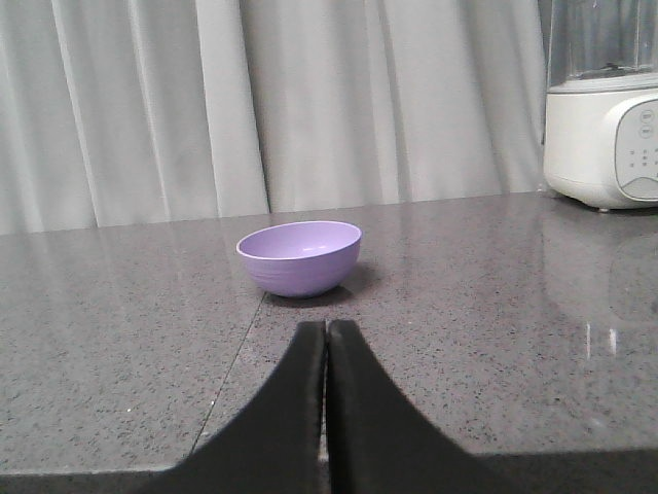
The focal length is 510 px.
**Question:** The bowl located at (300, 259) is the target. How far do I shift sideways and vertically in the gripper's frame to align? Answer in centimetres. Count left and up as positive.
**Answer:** 2.1, -12.7

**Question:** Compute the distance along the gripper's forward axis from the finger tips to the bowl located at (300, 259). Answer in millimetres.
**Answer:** 337

